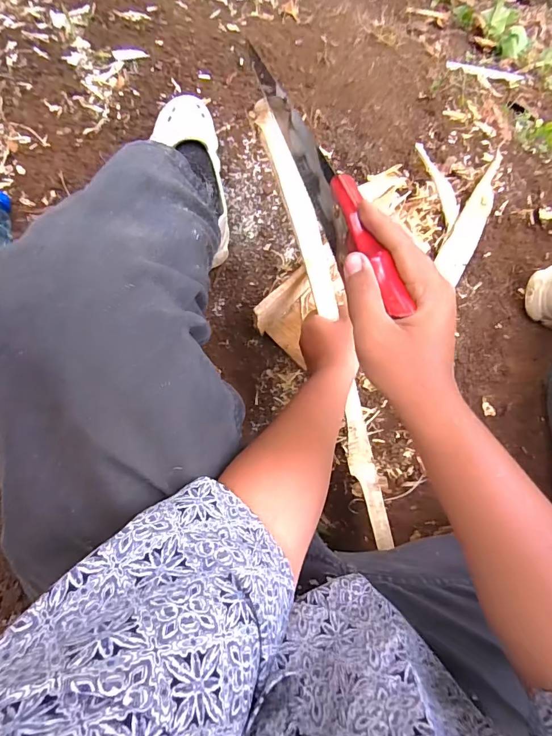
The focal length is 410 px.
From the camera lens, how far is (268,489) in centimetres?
29.8

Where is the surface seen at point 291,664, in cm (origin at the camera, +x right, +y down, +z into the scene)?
(1.0, 19.6, 27.4)

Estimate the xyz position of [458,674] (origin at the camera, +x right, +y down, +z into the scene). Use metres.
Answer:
(0.158, 0.266, 0.359)

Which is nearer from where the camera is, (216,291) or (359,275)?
(359,275)

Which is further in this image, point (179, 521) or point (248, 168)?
point (248, 168)

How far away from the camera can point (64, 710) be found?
14.8 centimetres

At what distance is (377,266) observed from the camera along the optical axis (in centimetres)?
29.6

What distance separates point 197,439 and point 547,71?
2.778 meters

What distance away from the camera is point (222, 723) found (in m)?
0.176

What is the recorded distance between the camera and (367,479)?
0.531m

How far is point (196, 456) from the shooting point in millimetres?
293

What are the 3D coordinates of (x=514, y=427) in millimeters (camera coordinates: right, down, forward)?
(355, 89, 616)

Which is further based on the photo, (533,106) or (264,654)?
(533,106)

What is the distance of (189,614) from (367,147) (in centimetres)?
78.0

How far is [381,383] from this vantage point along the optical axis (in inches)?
11.39

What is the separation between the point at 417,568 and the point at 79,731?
0.360 metres

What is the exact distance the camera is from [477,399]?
2.053 ft

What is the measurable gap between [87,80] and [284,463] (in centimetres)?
84.7

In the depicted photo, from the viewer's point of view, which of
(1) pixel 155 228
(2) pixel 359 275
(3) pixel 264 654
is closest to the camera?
(3) pixel 264 654

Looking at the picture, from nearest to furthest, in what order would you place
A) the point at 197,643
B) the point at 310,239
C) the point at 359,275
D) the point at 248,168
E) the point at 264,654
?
the point at 197,643 → the point at 264,654 → the point at 359,275 → the point at 310,239 → the point at 248,168

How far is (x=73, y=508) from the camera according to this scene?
24.6 cm

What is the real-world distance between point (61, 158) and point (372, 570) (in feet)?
2.601

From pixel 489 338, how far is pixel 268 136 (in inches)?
17.42
